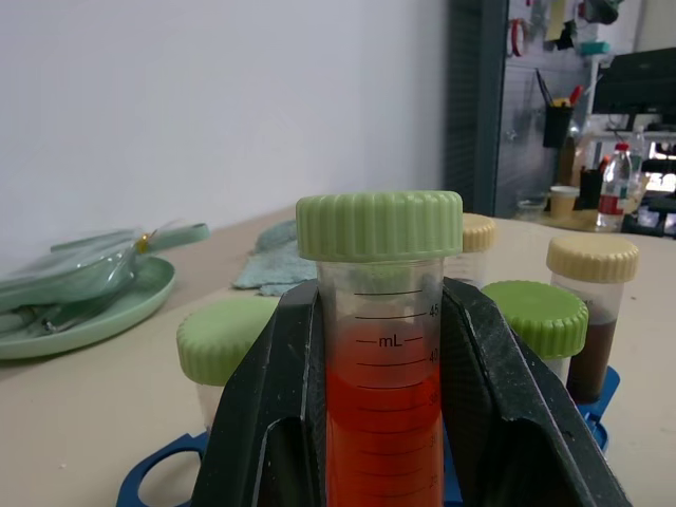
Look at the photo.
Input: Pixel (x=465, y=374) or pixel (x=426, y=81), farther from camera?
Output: pixel (x=426, y=81)
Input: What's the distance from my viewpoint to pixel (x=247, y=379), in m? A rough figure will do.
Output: ~0.07 m
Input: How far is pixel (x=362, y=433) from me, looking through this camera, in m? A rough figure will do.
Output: ~0.09 m
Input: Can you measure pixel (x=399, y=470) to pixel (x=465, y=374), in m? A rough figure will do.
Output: ~0.03 m
